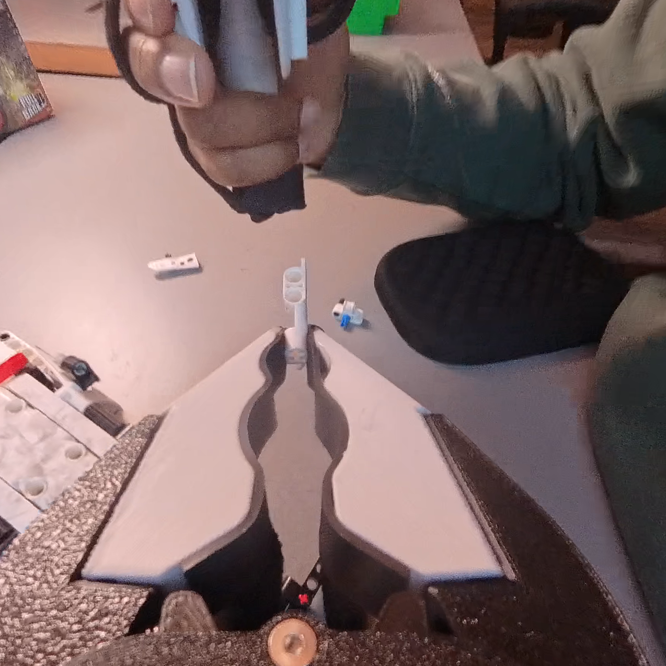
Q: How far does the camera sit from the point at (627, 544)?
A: 213 millimetres
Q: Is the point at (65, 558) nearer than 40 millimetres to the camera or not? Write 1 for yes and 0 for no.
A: 0
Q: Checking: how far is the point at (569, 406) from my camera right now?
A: 278 millimetres
